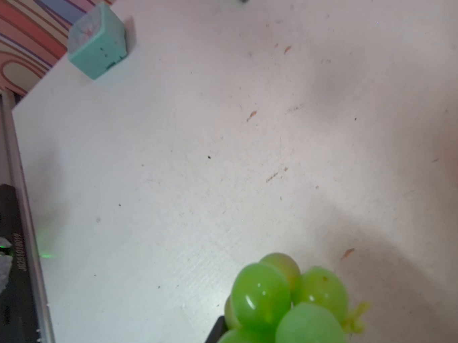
The true width of the teal clock near column 96, row 46 is 0.08 meters.
